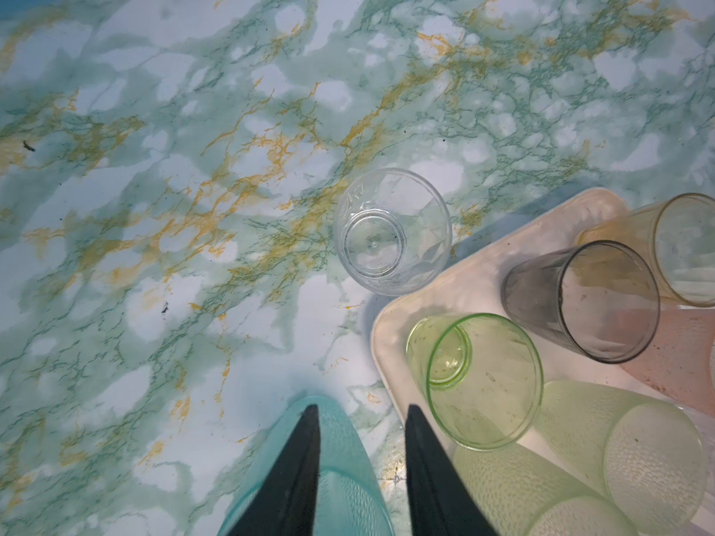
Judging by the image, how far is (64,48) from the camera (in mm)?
233

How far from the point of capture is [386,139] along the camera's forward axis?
262 millimetres

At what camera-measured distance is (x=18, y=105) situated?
0.228 meters

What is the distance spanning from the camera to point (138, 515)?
0.230m

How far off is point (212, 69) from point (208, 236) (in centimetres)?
13.3

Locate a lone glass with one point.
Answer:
(392, 231)

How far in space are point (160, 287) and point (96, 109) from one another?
143mm

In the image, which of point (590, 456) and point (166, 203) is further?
point (166, 203)

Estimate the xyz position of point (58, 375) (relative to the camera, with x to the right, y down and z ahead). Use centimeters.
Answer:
(-21.8, 7.3, 22.7)

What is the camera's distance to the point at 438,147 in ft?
0.875

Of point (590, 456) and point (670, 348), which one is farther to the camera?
point (670, 348)

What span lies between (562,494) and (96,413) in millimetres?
306

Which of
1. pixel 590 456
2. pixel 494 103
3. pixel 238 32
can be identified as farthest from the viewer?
pixel 494 103

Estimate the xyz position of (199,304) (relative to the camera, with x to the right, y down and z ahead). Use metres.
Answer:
(-0.124, 0.026, 0.239)

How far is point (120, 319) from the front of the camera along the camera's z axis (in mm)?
233

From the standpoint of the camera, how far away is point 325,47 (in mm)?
258

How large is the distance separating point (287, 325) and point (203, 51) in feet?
0.748

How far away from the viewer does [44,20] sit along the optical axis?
232 mm
